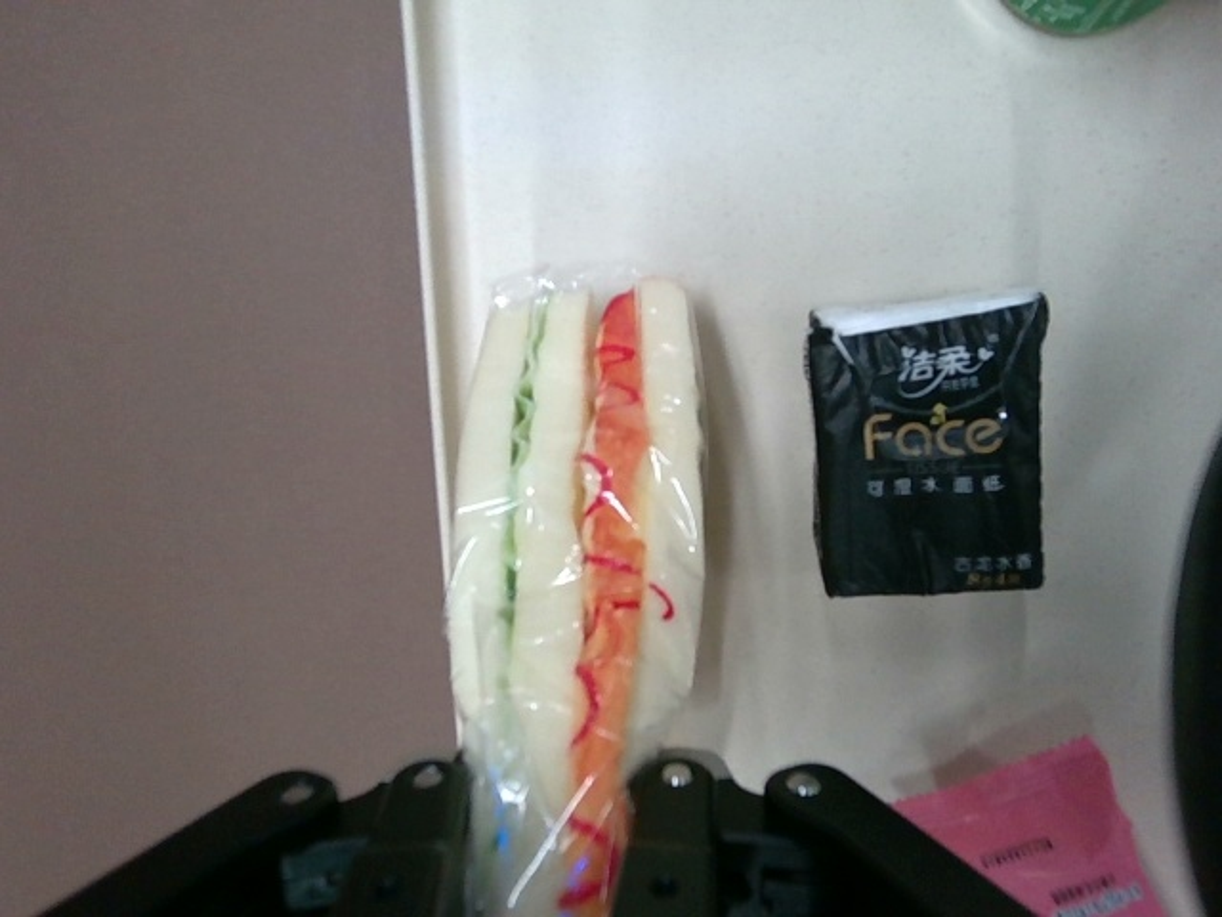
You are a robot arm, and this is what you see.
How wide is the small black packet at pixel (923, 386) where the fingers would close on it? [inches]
1.9 inches

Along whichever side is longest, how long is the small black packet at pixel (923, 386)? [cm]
7.0 centimetres

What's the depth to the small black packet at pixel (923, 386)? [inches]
6.7 inches

